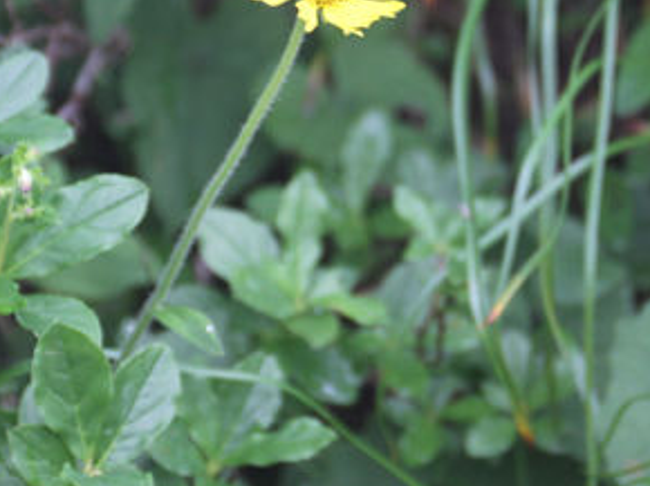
Let me check the distance from the plant stem at <216, 189> to pixel <444, 245>.
10.7 centimeters
Tell me: pixel <267, 45> or the plant stem at <216, 189>, which is nearer the camera?
The plant stem at <216, 189>
Please compute the straight-line distance between pixel <267, 45> and pixel <523, 363>.
14.2 centimeters
Quick one: pixel <19, 95> or pixel <444, 245>, which is farther out from the camera?
Pixel <444, 245>
what depth is pixel <523, 363> at
41.1 centimeters
